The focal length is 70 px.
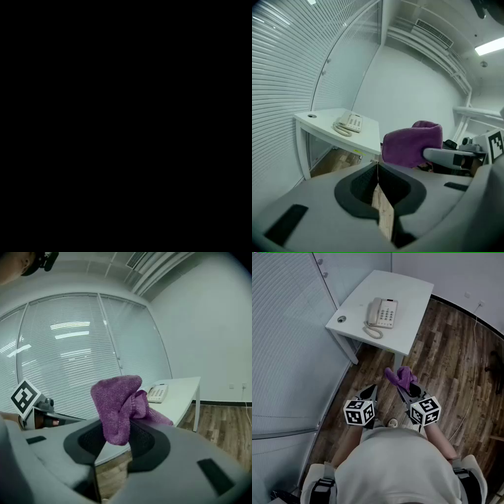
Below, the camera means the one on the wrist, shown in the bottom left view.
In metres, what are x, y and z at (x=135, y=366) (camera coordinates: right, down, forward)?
(0.121, -0.152, 0.975)

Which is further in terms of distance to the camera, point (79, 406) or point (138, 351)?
point (138, 351)

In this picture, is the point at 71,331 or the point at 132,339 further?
the point at 132,339

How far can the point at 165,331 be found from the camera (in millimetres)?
1292

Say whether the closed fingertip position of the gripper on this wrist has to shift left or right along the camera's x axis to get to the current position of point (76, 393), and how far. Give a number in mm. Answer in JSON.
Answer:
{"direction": "left", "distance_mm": 427}

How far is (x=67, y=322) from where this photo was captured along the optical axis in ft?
1.848

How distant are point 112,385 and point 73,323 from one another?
3.174 feet

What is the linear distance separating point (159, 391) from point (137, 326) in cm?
111.6

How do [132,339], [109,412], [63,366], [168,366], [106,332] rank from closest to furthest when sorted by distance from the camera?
[109,412] < [63,366] < [106,332] < [132,339] < [168,366]

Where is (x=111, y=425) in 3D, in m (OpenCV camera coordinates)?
(-0.016, 0.055, 0.076)

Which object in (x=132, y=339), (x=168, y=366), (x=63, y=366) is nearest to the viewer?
(x=63, y=366)

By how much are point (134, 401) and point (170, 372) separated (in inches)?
64.36

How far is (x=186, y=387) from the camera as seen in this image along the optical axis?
21.60 inches

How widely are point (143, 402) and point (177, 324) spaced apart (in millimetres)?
1669

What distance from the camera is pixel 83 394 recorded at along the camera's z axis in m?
0.619

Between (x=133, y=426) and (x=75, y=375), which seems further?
(x=75, y=375)

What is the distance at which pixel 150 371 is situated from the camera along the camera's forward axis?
44.39 inches

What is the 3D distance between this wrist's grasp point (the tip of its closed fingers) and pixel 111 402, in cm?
3.0

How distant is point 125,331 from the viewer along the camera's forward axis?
958 mm

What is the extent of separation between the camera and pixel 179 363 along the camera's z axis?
4.134ft

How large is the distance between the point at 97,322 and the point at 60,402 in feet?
3.206

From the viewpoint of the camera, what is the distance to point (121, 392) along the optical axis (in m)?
0.093

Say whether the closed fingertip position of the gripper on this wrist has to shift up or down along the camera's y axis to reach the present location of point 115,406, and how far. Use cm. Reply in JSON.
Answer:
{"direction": "up", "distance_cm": 2.0}

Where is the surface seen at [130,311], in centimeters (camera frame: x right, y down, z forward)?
(12.5, -120.6, 109.4)

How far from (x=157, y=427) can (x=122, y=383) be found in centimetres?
6.5

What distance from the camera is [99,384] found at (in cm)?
9.6

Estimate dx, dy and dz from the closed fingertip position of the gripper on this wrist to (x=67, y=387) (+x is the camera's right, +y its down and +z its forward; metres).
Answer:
(-0.502, 0.034, 0.444)
